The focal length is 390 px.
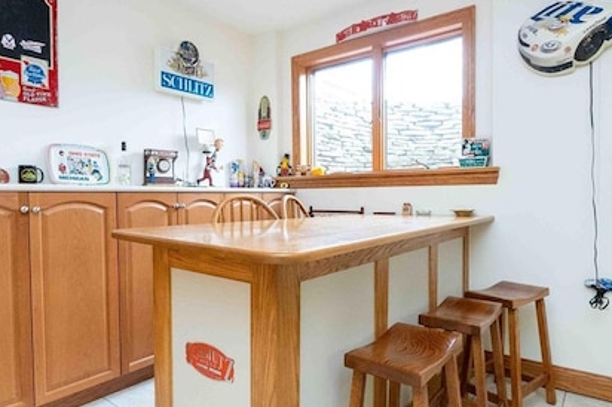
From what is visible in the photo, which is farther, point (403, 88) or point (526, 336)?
point (403, 88)

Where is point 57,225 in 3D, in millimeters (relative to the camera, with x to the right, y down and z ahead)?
(-1201, 105, 1892)

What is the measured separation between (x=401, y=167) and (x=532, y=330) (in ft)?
4.60

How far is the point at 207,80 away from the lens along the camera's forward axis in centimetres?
327

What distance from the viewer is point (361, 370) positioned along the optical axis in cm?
118

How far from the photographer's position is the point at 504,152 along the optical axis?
238 cm

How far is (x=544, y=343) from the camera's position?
6.58 ft

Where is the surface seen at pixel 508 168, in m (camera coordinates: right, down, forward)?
(1.24, -0.21, 2.37)

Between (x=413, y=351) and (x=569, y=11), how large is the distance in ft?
6.89

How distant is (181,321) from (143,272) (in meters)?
1.11

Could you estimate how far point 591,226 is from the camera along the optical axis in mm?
2103

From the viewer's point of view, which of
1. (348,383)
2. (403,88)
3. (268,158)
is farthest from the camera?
(268,158)

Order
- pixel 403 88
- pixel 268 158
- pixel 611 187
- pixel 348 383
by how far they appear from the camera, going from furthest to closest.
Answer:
pixel 268 158 > pixel 403 88 > pixel 611 187 > pixel 348 383

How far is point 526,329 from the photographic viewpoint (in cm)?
232

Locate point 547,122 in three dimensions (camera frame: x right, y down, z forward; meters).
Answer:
(1.39, -0.47, 2.23)

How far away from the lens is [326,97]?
351cm

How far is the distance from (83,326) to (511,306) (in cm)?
211

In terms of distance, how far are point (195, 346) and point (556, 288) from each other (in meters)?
2.04

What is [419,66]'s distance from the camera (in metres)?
2.97

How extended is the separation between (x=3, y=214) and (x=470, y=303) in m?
2.15

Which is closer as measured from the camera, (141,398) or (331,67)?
(141,398)

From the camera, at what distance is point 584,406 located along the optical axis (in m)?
1.99

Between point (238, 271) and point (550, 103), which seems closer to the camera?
point (238, 271)
